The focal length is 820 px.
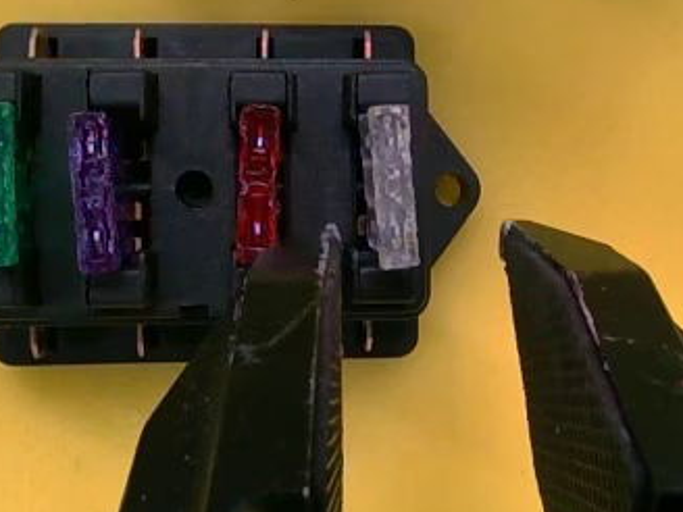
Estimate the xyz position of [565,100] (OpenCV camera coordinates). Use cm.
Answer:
(3.8, -2.7, 13.8)

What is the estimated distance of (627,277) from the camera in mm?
76

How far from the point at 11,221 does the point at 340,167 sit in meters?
0.047

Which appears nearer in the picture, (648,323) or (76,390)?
(648,323)

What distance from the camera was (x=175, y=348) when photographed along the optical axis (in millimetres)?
127

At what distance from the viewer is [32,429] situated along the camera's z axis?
0.136 meters

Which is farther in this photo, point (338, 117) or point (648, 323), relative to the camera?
point (338, 117)

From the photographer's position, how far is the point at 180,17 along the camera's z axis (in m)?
0.136

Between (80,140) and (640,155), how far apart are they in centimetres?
9.1

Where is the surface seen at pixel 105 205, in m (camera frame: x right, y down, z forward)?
(-0.033, -0.007, 0.114)

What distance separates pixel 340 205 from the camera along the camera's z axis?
122 mm

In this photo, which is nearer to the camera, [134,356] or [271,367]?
[271,367]

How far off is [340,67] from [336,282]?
0.150 ft

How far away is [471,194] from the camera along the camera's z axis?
0.433 feet

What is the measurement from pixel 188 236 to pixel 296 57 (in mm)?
33

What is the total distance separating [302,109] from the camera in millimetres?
121

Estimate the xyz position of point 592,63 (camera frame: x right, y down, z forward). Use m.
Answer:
(0.043, -0.033, 0.138)

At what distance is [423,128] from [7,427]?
0.083m

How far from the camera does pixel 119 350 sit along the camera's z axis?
0.126 metres

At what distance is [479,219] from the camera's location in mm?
137
